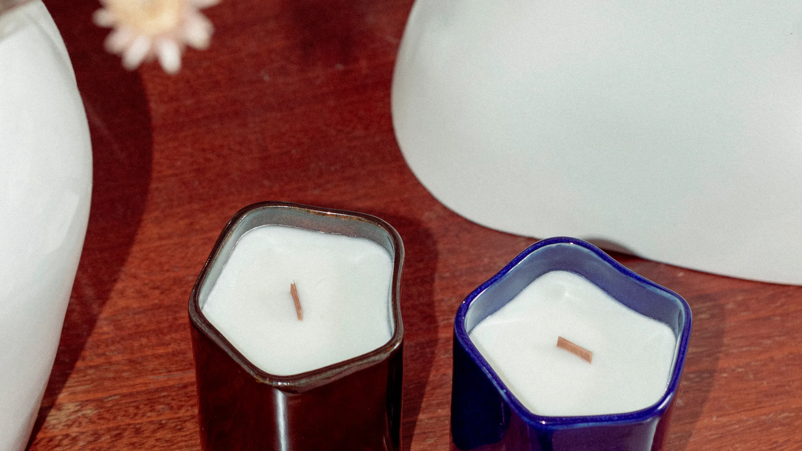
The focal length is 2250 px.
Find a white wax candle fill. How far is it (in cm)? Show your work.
Pixel: (589, 328)
Edges: (474, 328), (670, 372)
Apparent size = √((670 − 474)² + (372 − 328)²) = 201 px
Real size ≈ 7.2 cm
Depth = focal length × real size / apparent size = 2250 × 7.2 / 201 = 80.6 cm
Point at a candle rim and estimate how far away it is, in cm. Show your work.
Pixel: (579, 418)
Edges: (457, 308), (683, 365)
Apparent size = √((683 − 457)² + (365 − 308)²) = 233 px
Real size ≈ 7.9 cm
Depth = focal length × real size / apparent size = 2250 × 7.9 / 233 = 76.3 cm
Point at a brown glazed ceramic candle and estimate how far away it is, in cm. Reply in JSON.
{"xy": [285, 334], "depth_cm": 81.3}
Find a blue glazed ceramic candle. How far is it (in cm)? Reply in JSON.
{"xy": [565, 400], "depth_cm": 79.5}
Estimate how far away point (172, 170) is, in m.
0.958
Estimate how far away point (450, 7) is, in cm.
89.2
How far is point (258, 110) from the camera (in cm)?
98.1
